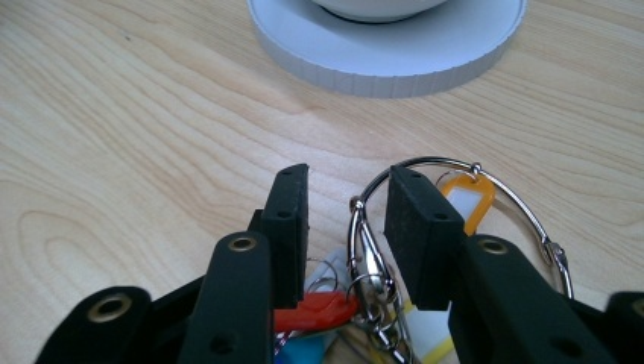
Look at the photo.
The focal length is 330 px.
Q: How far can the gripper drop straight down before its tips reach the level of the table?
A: 3 cm
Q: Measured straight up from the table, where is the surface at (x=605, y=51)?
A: 0 cm
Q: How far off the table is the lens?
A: 13 cm
